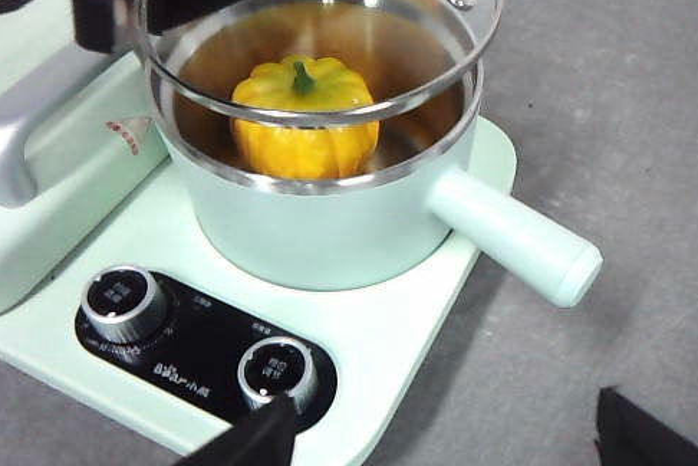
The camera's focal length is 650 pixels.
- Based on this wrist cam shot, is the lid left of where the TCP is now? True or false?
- true
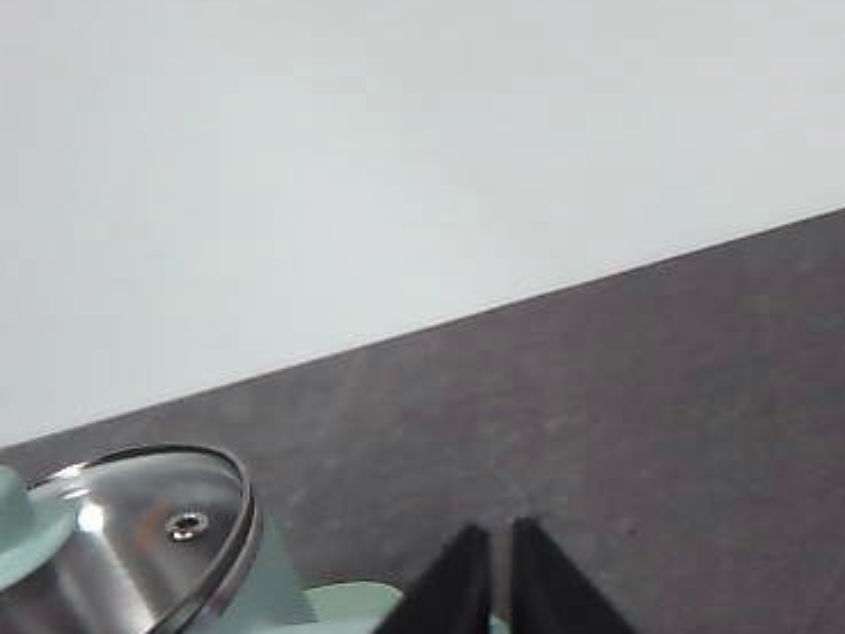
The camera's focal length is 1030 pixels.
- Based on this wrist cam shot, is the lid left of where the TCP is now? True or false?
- true
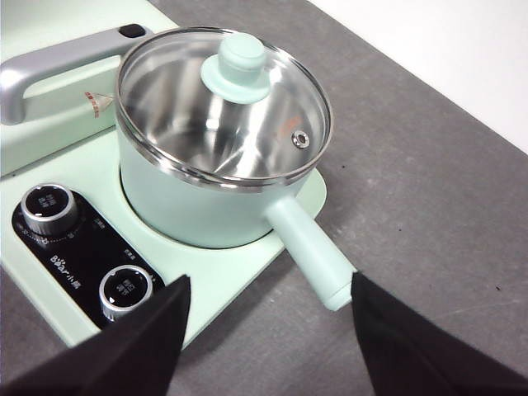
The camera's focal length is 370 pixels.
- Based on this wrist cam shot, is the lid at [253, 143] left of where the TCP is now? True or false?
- true
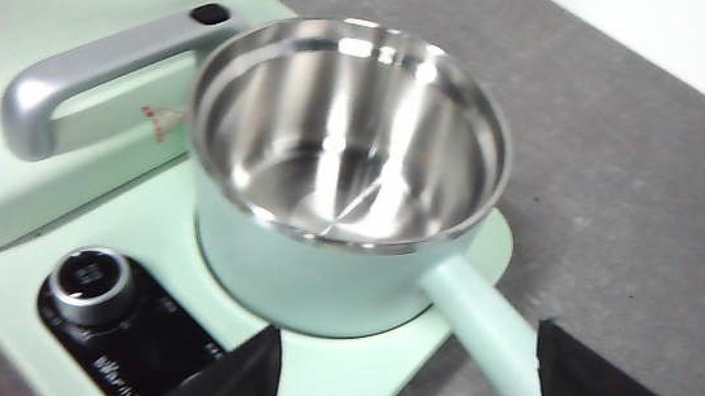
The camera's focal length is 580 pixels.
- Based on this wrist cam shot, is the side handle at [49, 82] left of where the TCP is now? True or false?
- true
